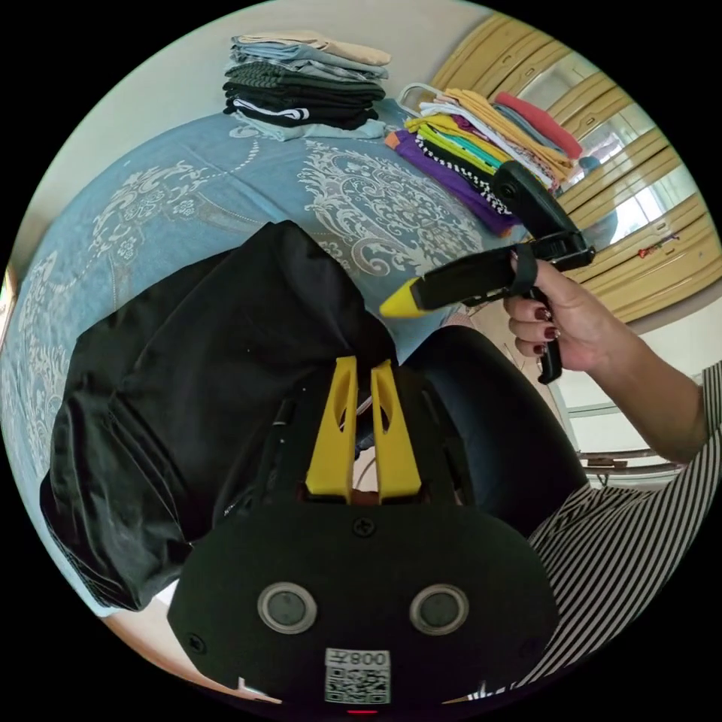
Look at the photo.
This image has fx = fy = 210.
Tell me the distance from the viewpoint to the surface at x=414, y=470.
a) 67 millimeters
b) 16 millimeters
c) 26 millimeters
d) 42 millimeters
a)
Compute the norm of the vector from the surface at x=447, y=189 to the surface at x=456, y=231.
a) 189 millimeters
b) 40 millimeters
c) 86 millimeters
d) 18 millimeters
a)
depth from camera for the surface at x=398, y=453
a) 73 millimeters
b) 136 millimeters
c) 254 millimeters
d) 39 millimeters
a)
